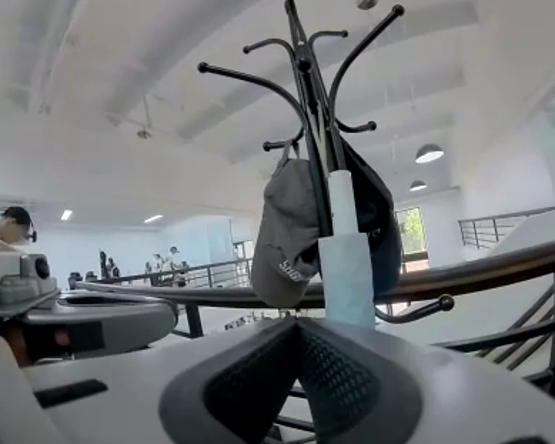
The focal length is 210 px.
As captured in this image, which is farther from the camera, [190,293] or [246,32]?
[246,32]

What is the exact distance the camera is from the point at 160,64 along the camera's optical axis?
7.590 feet

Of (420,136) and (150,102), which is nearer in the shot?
(150,102)

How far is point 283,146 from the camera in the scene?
1.371 feet

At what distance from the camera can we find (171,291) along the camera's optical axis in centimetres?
102.1

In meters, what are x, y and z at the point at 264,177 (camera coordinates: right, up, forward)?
(-0.370, 1.248, 6.020)

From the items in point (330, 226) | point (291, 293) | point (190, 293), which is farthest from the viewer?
point (190, 293)

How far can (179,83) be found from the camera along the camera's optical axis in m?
2.75

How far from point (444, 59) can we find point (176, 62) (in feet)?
13.17

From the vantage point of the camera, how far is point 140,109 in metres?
2.98

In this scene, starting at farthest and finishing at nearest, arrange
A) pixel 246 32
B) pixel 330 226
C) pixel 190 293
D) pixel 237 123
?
pixel 237 123 → pixel 246 32 → pixel 190 293 → pixel 330 226

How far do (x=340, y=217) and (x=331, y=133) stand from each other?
0.507 ft

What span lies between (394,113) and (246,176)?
12.970 feet

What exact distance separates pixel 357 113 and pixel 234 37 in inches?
103.68

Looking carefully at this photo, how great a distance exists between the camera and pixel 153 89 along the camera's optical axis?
269.4 centimetres

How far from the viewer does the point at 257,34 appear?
2.21m

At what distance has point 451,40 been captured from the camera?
1.99 metres

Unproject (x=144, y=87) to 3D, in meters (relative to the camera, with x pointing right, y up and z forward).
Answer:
(-1.963, 1.921, 2.603)

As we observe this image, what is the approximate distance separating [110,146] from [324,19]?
163.20 inches

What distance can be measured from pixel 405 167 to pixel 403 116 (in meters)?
2.00

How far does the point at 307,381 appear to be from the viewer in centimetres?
9.4

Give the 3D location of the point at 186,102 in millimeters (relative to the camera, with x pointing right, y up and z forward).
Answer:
(-1539, 1965, 3192)

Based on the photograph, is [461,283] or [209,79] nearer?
[461,283]
